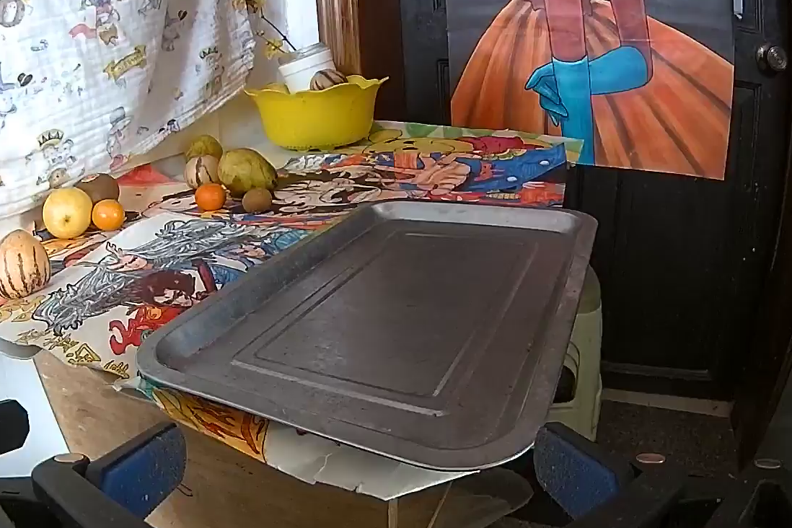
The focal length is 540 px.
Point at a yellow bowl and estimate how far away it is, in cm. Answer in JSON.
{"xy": [335, 117], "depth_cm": 75.0}
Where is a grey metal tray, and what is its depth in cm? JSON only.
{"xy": [411, 335], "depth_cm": 29.1}
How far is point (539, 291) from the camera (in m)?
0.32
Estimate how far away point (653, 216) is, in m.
1.00
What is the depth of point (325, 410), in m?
0.23
